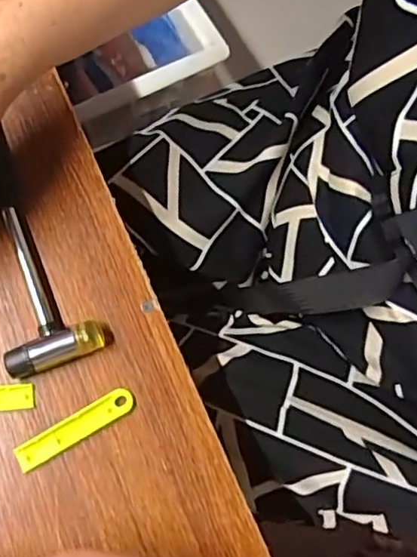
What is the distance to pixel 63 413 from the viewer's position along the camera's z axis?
35.6 cm

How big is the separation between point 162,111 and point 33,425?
1.493 ft

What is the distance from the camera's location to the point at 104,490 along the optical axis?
0.351 meters

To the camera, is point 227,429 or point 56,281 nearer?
point 56,281

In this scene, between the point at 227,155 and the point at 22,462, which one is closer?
the point at 22,462

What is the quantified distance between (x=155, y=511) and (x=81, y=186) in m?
0.207

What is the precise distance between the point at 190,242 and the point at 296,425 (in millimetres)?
153

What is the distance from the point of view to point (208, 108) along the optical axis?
1.704 feet

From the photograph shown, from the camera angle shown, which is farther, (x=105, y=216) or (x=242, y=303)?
(x=242, y=303)

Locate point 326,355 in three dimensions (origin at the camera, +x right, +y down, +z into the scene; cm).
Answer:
(7.9, 5.3, 45.5)

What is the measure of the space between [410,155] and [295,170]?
20.0 cm

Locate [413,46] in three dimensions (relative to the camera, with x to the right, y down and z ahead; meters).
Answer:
(0.086, -0.101, 0.268)

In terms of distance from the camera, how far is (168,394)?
0.368m

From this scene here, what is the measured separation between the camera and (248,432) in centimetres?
43.1

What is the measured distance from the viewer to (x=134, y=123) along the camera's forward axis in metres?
0.696

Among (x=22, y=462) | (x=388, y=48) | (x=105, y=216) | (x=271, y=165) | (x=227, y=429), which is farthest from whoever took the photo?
(x=271, y=165)

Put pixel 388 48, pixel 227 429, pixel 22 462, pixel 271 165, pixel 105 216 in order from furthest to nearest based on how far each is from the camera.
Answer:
pixel 271 165 > pixel 227 429 > pixel 105 216 > pixel 22 462 > pixel 388 48

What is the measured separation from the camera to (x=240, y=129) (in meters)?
0.500

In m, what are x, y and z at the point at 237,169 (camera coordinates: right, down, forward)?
(0.021, -0.089, 0.483)

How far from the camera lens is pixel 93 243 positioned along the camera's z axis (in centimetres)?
38.4

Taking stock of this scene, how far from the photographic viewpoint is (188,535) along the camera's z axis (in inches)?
13.78

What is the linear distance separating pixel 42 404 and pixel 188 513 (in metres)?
0.104
